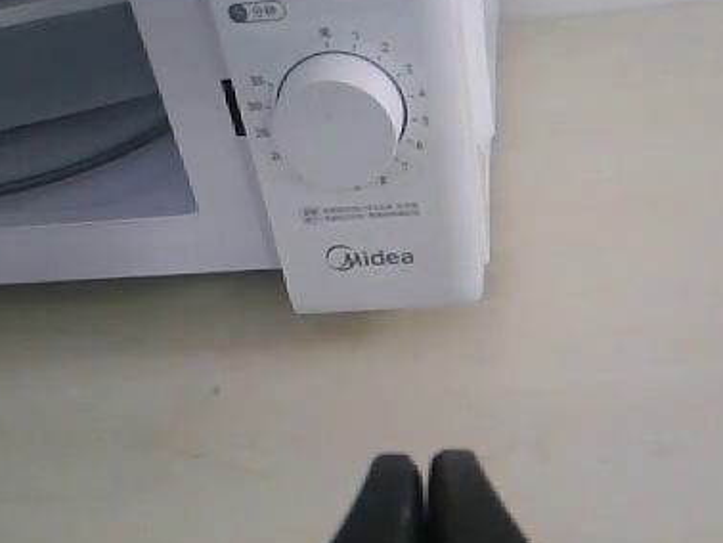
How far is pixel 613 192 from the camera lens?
1.538 ft

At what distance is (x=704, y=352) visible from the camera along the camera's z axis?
367 mm

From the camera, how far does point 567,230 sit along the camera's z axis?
448 mm

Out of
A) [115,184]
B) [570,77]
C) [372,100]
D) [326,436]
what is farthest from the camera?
[570,77]

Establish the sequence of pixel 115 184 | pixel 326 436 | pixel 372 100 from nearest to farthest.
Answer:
pixel 372 100
pixel 326 436
pixel 115 184

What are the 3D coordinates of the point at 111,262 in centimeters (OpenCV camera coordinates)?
(-11.2, -0.4, 43.7)

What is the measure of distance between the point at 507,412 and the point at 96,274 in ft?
0.66

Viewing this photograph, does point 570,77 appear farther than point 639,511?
Yes

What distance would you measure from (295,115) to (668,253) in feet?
0.65

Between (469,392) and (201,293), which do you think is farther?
(201,293)

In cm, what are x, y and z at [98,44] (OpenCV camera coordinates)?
(-13.1, -11.4, 48.4)

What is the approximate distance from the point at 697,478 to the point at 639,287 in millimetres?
108

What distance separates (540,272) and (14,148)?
0.27m

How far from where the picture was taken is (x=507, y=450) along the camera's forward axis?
345 millimetres

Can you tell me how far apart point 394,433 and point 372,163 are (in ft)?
0.35

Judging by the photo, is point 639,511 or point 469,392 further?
point 469,392

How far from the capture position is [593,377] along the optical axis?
367 mm

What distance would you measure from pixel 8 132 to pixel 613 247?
31.4 centimetres

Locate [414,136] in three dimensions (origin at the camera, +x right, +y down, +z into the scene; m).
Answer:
(0.018, -0.047, 0.327)

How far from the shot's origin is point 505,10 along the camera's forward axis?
2.120 ft

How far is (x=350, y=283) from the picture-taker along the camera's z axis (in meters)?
0.37

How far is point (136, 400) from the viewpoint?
40.3 centimetres

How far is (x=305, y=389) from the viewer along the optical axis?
391 mm
